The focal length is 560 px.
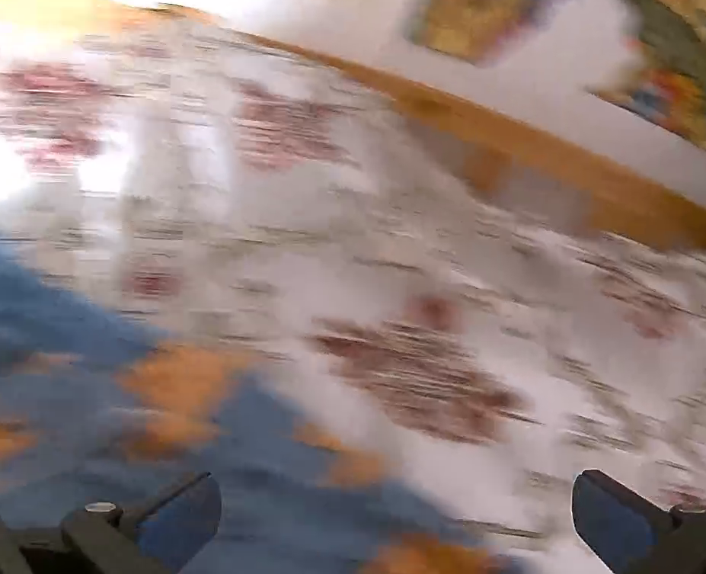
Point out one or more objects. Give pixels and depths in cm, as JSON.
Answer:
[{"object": "pants", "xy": [10, 347], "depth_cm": 24.4}]

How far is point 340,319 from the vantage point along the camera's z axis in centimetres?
42.6

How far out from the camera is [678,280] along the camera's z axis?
556 millimetres

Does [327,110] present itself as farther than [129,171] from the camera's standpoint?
Yes

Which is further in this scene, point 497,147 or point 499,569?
point 497,147

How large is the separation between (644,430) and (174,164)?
445 mm

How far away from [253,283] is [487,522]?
9.88 inches

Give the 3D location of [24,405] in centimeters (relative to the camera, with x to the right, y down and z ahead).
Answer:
(-14.5, 4.8, 21.7)

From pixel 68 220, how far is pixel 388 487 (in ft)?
0.935

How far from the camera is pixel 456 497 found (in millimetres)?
260

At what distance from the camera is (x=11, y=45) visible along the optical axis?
1.437 feet

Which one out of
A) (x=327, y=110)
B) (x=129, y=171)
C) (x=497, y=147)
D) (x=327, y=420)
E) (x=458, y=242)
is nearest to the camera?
(x=327, y=420)

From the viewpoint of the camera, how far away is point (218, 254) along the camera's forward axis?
0.440m

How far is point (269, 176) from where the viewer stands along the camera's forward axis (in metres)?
0.508

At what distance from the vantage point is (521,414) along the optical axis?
36.3 cm

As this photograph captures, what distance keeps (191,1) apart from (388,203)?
0.619m

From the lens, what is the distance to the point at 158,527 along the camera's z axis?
96 millimetres

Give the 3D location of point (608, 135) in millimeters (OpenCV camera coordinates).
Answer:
(373, -232, 768)
